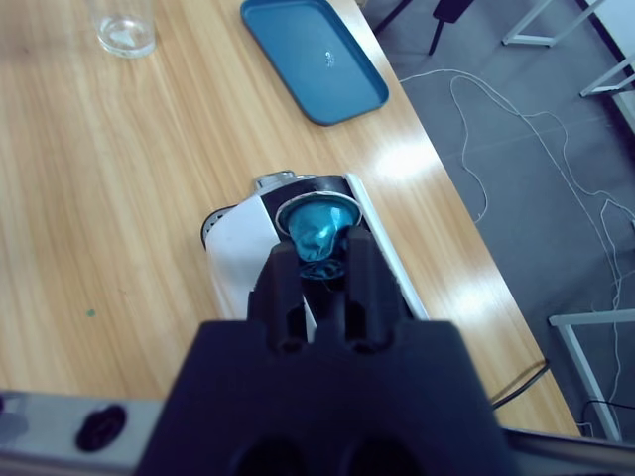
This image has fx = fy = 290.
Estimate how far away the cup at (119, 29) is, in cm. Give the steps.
Physical span ≈ 6.5 cm
Endpoints: (95, 29), (154, 29)
Span in the image = 154 − 95 = 59 px
Distance = focal length × physical span ÷ span in the image = 290 × 6.5 ÷ 59 = 31.9 cm
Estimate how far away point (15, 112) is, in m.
0.302
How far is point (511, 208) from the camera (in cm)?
169.5
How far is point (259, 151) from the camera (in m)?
0.393
